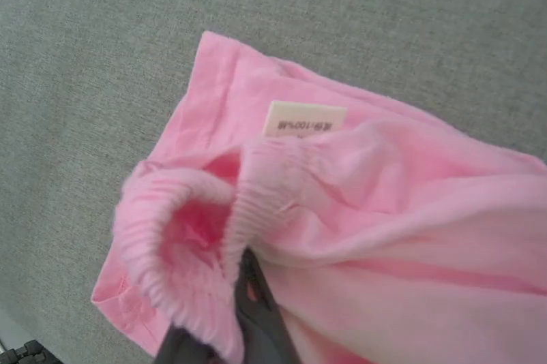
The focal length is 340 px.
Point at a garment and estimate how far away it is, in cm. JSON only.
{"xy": [434, 247], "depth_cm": 13.6}
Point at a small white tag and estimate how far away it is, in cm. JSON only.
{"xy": [297, 118], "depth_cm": 15.6}
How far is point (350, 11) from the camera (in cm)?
16.9
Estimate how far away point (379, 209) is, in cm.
14.5
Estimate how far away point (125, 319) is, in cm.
18.4
